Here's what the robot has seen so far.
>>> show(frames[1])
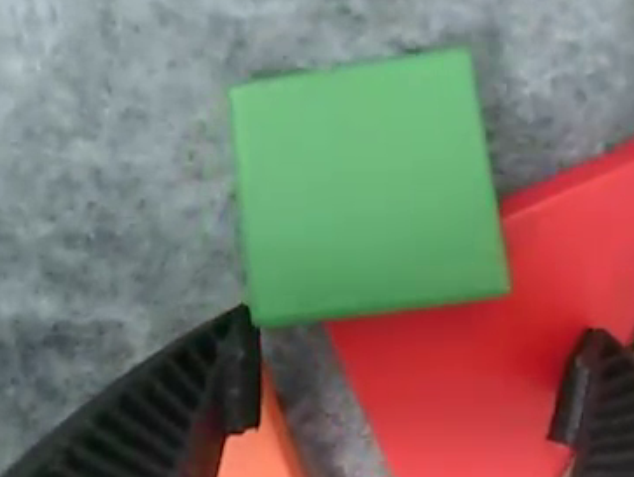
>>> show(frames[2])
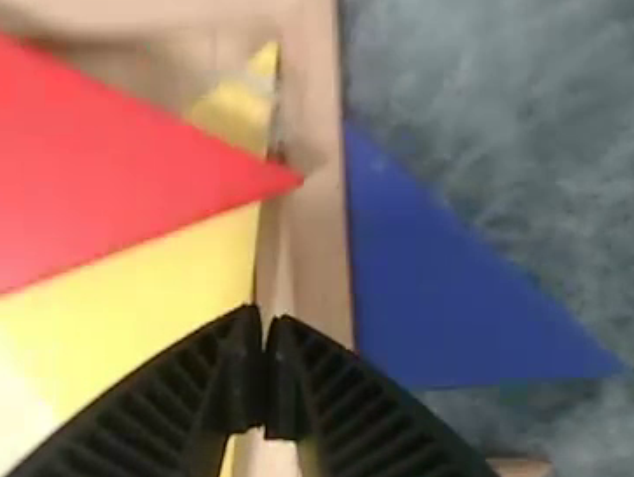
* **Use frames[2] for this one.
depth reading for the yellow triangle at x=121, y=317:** 14 cm.
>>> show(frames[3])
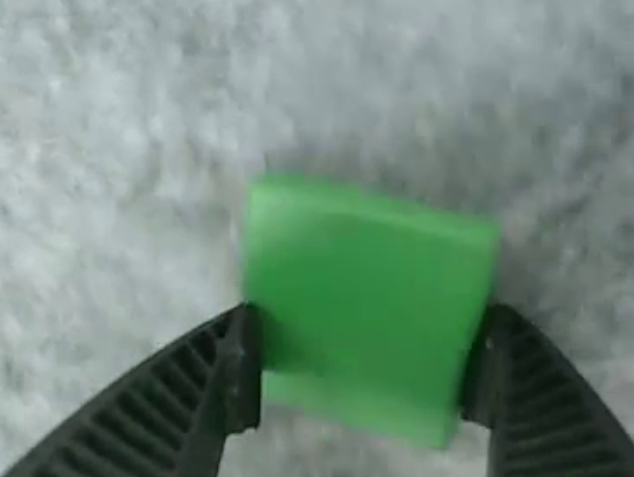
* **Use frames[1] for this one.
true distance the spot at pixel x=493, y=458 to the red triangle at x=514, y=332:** 2 cm.
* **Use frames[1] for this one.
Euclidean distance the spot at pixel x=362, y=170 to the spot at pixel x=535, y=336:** 4 cm.
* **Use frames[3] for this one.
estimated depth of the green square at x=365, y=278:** 11 cm.
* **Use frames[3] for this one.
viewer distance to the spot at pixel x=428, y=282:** 11 cm.
